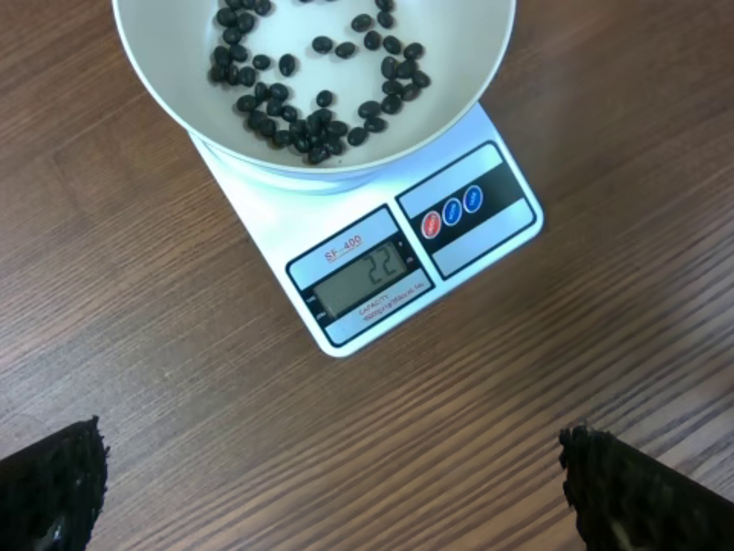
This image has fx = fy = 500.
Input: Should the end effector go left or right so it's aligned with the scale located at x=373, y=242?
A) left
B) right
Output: B
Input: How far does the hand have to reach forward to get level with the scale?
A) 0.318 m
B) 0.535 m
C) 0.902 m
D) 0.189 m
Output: D
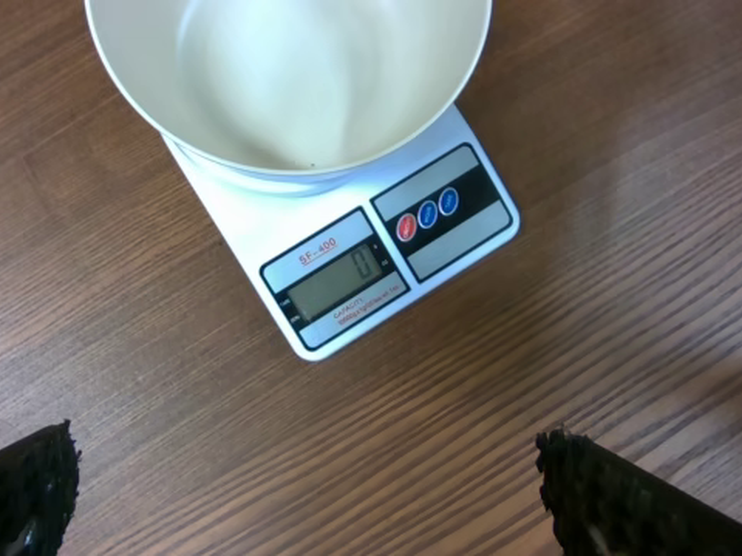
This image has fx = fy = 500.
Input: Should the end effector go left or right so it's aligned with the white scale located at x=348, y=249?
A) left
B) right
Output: B
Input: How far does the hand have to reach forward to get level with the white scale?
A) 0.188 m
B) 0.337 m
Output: A
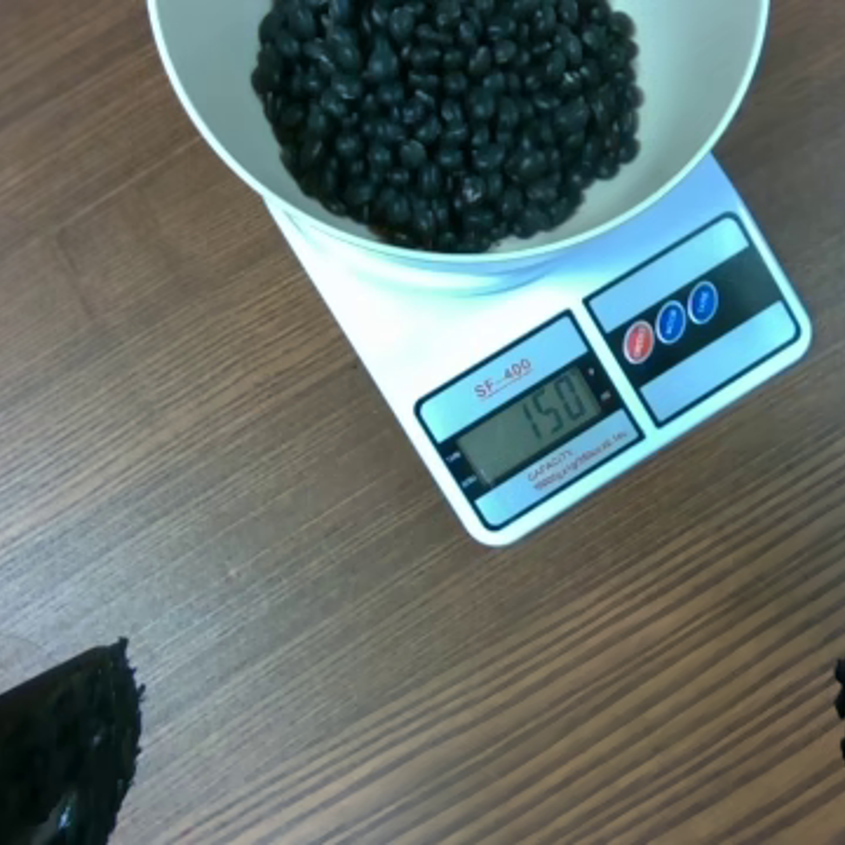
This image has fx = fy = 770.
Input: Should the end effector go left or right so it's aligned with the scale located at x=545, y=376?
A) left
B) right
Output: B
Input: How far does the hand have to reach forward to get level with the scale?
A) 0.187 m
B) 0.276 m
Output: A
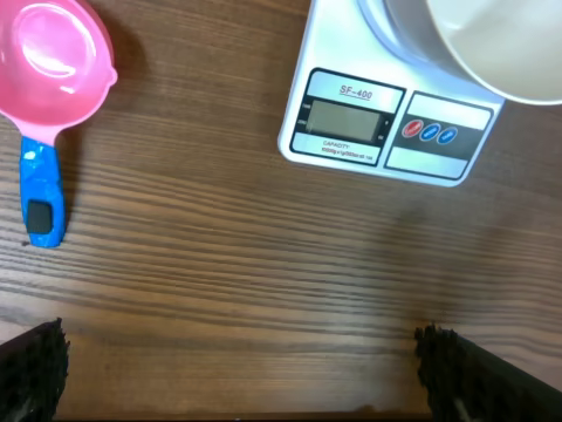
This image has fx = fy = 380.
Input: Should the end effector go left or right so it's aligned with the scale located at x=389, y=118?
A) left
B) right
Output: B
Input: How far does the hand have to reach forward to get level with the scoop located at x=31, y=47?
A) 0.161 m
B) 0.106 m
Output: A
